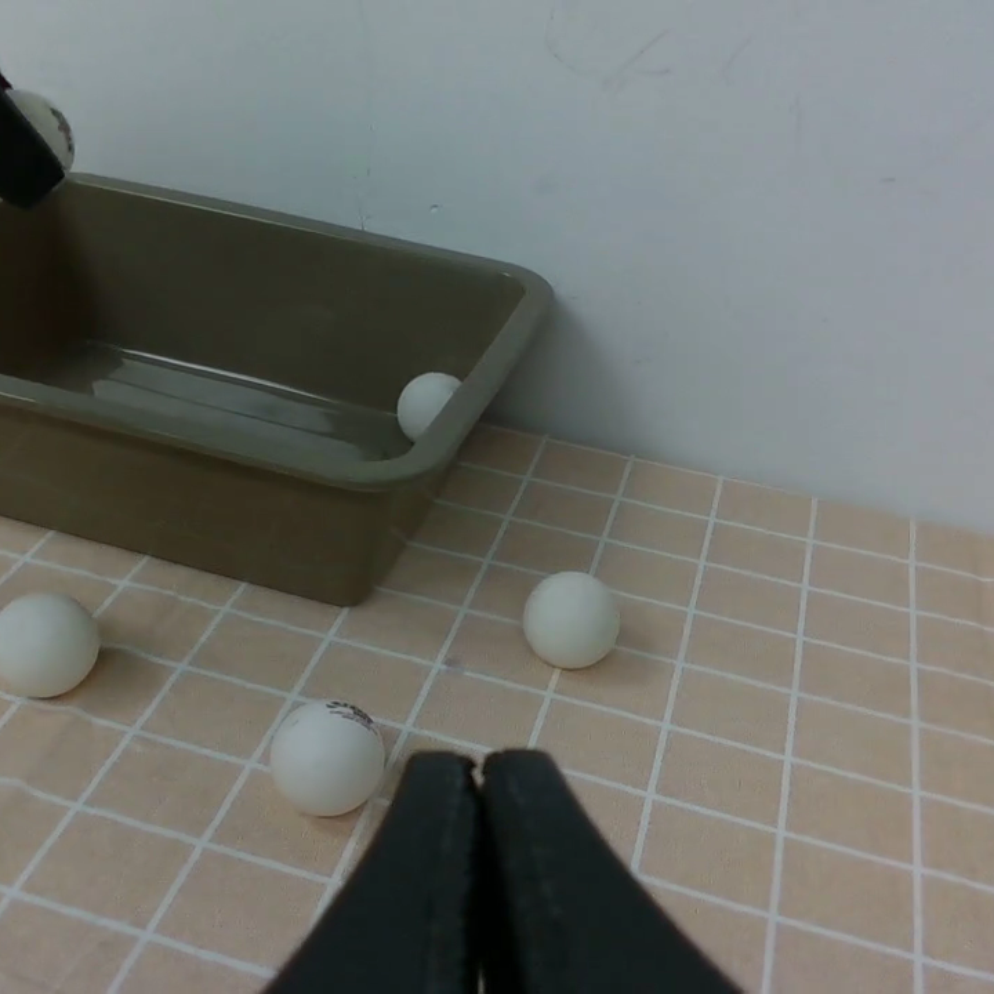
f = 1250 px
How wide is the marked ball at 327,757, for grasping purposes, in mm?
41 mm
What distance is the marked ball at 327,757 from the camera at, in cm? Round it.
43 cm
